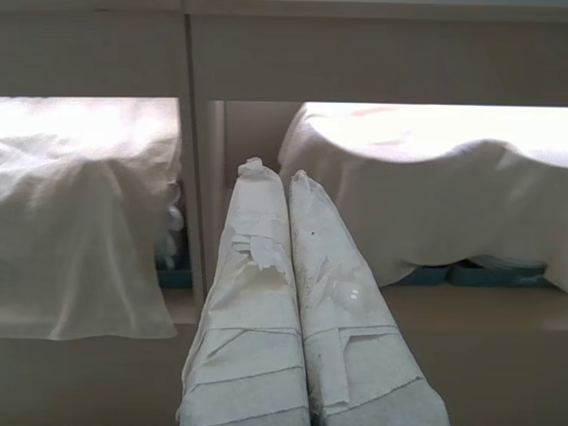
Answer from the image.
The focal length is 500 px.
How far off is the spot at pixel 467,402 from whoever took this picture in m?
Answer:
roughly 0.959 metres
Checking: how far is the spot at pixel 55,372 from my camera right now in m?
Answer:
roughly 0.833 metres
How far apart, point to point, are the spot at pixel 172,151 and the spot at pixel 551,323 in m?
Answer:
roughly 0.656 metres
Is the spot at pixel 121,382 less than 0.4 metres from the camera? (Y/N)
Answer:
N
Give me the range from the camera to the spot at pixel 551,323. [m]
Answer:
roughly 0.825 metres
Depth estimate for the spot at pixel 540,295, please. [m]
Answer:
roughly 0.861 metres
